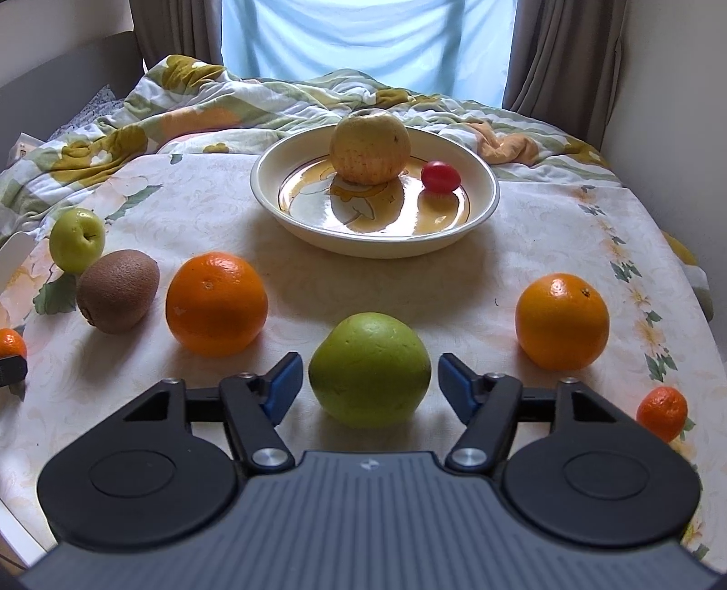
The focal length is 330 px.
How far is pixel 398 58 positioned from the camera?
1235 millimetres

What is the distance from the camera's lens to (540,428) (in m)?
0.14

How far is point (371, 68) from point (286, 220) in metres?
1.40

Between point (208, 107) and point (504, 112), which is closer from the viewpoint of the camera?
point (208, 107)

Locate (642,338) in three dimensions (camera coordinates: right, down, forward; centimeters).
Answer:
(20.5, 4.4, 18.8)

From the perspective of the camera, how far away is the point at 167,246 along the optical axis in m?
0.23

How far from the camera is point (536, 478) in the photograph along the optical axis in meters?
0.05

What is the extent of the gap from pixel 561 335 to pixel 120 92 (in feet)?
5.66

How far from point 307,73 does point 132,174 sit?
1294 millimetres

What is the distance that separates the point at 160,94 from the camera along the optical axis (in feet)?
2.76

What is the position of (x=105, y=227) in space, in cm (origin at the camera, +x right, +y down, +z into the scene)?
(-25.0, -4.9, 25.0)

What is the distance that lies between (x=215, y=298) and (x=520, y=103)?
4.642 ft

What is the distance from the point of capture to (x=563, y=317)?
152 mm

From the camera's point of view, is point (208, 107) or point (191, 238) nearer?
point (191, 238)

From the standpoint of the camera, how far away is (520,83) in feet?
3.63

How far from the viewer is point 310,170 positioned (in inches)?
11.91

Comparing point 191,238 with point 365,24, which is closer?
point 191,238
